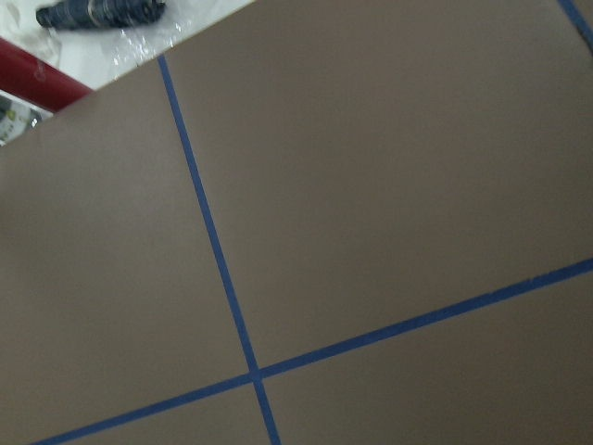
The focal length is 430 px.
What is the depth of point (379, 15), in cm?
45.9
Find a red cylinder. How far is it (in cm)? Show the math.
Pixel: (28, 80)
Opposite edges: (26, 100), (46, 64)
Span in the image = sqrt((46 - 26)^2 + (100 - 64)^2) = 41 px
Physical span: about 5.7 cm
Depth = focal length * physical span / span in the image = 430 * 5.7 / 41 = 59.8 cm
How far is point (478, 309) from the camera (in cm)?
37.4
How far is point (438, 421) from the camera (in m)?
0.370
